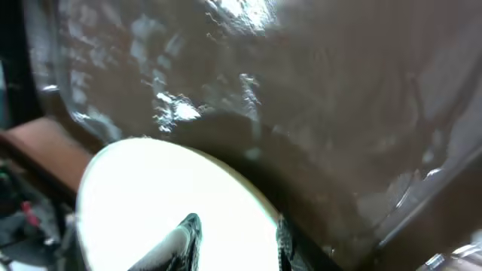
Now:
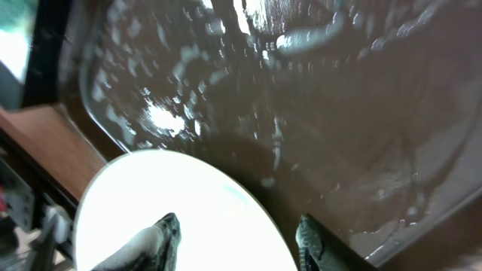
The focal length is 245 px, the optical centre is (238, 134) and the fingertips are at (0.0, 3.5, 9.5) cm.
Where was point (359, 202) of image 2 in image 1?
[361, 156]
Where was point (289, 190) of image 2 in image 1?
[277, 159]
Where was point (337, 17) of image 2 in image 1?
out of view
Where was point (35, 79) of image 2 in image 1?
[15, 94]
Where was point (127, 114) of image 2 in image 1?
[108, 110]
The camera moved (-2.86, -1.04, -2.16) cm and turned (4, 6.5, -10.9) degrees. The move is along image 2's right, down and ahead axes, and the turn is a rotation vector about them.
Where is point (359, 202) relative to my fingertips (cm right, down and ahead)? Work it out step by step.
In image 1: (361, 156)
Lens distortion: small
Without the rotation = (361, 156) rotated by (-4, -6.5, 10.9) degrees = (322, 191)
Parallax in x = 322 - 359 = -37 px
Pixels from centre = 322 - 238 = 84 px
Depth = (focal length * move right - pixels from centre * move ahead) / parallax = (245 * (-2.86) - 84 * (-2.16)) / (-37) = (-700.7 - (-181.44)) / (-37) = -519.26 / (-37) = 14.0 cm
Right of the camera = (x - centre x) * depth / focal length = (359 - 238) * 14.0 / 245 = 6.9 cm
Down from the camera = (y - centre y) * depth / focal length = (202 - 134) * 14.0 / 245 = 3.9 cm
Offset = (right, down, depth) - fingertips = (6.9, 3.9, 14.0) - (0.0, 3.5, 9.5) = (6.9, 0.4, 4.5) cm
Between the fingers? no
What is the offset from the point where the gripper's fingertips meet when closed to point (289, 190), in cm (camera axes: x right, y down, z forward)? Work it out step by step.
In image 1: (277, 159)
Lens distortion: small
Without the rotation = (277, 159) rotated by (-4, -6.5, 10.9) degrees = (242, 180)
Parallax in x = 242 - 289 = -47 px
Pixels from centre = 242 - 238 = 4 px
Depth = (focal length * move right - pixels from centre * move ahead) / parallax = (245 * (-2.86) - 4 * (-2.16)) / (-47) = (-700.7 - (-8.64)) / (-47) = -692.06 / (-47) = 14.7 cm
Right of the camera = (x - centre x) * depth / focal length = (289 - 238) * 14.7 / 245 = 3.1 cm
Down from the camera = (y - centre y) * depth / focal length = (190 - 134) * 14.7 / 245 = 3.4 cm
Offset = (right, down, depth) - fingertips = (3.1, 3.4, 14.7) - (0.0, 3.5, 9.5) = (3.1, -0.1, 5.2) cm
Between the fingers? no
